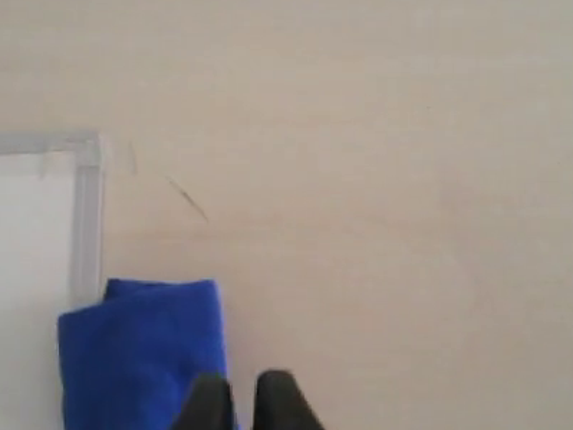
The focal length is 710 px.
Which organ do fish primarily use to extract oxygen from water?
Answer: Fish primarily use their gills to extract oxygen from water.
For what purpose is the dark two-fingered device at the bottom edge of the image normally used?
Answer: Grasping and moving objects
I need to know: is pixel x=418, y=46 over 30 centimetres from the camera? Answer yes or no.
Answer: yes
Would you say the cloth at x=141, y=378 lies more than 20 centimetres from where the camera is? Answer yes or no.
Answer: yes
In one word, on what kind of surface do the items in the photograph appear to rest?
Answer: Table
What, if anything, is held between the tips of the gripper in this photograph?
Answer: Nothing visible
